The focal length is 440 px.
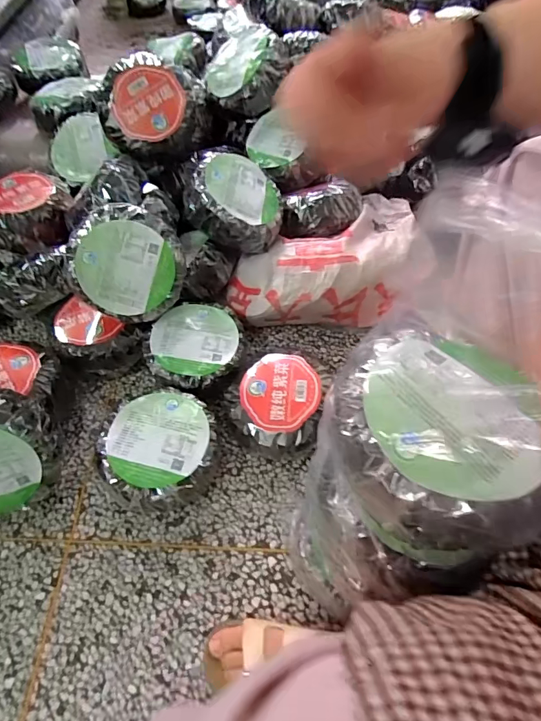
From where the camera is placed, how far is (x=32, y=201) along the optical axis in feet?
2.764

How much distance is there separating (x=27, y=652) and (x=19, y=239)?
0.695m

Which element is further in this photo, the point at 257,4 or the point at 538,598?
the point at 257,4

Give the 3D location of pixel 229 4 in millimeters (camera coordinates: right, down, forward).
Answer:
(-175, -1517, 1825)

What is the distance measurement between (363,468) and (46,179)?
893 millimetres

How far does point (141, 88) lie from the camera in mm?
797

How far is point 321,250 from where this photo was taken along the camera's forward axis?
81.0 cm

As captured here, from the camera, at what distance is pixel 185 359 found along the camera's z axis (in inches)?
29.03

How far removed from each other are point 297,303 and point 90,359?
0.383 metres

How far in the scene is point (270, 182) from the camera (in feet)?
2.803

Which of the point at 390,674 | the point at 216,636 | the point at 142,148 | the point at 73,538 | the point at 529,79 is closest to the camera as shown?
the point at 390,674

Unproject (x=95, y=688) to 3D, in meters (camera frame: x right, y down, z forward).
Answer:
(-0.223, 0.418, 0.559)

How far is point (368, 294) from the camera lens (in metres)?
0.820

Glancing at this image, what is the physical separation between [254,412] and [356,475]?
1.130 ft

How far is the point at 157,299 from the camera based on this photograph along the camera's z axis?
2.403ft

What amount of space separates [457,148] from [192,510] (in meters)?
0.596

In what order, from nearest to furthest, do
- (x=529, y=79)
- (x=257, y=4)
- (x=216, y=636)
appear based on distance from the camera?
(x=529, y=79) → (x=216, y=636) → (x=257, y=4)

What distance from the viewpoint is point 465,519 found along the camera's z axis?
32.4cm

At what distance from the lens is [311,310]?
0.815 metres

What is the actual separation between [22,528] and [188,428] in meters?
0.299

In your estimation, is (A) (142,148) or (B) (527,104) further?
(A) (142,148)

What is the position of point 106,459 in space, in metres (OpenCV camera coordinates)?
(-0.239, 0.145, 0.636)

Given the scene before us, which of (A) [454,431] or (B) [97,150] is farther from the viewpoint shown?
(B) [97,150]
